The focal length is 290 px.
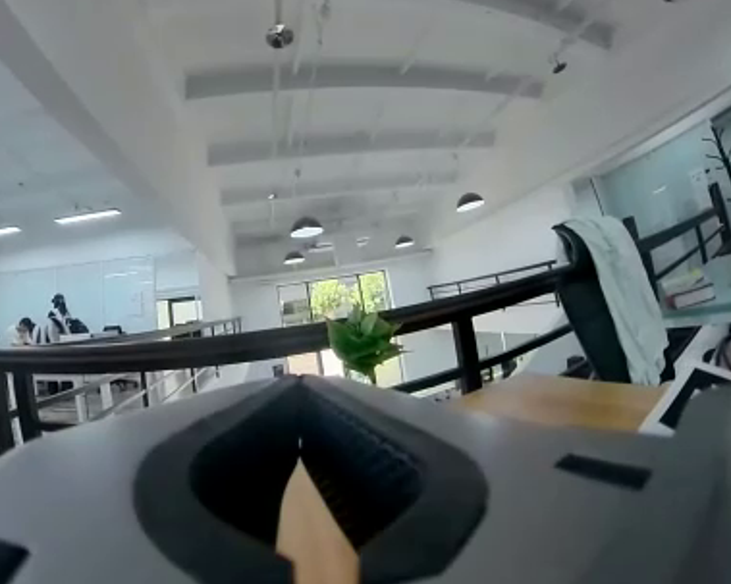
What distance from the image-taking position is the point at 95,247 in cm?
344.3

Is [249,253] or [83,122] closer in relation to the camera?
[83,122]

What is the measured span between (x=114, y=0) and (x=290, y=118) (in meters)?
2.425

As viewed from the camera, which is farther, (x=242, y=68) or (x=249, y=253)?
(x=249, y=253)

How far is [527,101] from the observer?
12.691 ft

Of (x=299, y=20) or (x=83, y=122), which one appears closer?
(x=83, y=122)

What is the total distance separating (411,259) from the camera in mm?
6075

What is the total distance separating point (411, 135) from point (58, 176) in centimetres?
523.9

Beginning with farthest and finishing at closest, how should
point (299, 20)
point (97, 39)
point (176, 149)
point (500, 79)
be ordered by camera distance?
point (500, 79), point (176, 149), point (299, 20), point (97, 39)

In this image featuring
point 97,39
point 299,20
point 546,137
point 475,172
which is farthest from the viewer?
point 475,172

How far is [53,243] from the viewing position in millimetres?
3102

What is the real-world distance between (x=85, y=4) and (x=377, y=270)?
562.7 cm

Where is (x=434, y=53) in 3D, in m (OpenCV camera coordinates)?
(0.948, -2.627, 2.672)

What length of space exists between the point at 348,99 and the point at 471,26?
5.432 ft

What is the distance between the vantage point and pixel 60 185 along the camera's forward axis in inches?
95.53

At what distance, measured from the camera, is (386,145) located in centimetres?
409.3

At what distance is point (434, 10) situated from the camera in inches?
81.19

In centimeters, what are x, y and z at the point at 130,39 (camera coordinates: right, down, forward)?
(-164.4, -181.2, 114.1)

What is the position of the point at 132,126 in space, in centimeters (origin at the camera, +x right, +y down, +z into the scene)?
(-171.1, -119.9, 147.2)

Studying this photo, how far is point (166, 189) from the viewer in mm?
2240

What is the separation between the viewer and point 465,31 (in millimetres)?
2416

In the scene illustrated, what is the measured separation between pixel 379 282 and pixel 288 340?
5132 millimetres

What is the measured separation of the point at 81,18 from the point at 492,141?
225.59 inches
